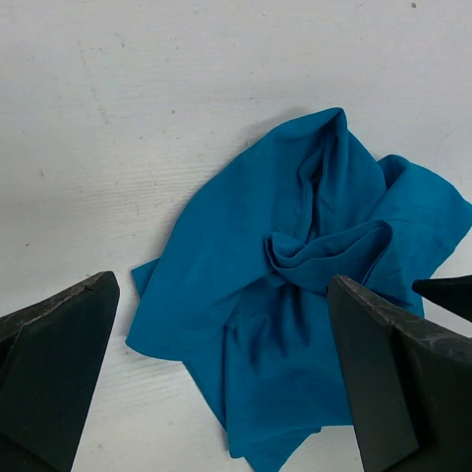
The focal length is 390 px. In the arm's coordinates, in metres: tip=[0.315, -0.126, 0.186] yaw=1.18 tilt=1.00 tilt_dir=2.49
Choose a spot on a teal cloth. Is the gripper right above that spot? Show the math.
Teal cloth: pixel (304, 208)
Spot straight below the gripper: (152, 273)
Offset right in the picture ~ 0.121 m
Offset up in the picture ~ 0.054 m
Picture right, in the arm's axes = (cos(yaw), sin(yaw)) = (cos(1.18), sin(1.18)) = (0.381, 0.925)
Picture up, in the arm's axes = (-sin(yaw), cos(yaw)) = (-0.925, 0.381)
Move = offset right * picture right + offset up * picture up = 0.121 * (0.381, 0.925) + 0.054 * (-0.925, 0.381) = (-0.004, 0.132) m
New position = tip + move = (0.315, -0.126) + (-0.004, 0.132) = (0.311, 0.006) m
Length of the move = sqrt((-0.004)**2 + 0.132**2) = 0.132 m
Lined up (within 0.02 m)? 0.132 >= 0.02, so no
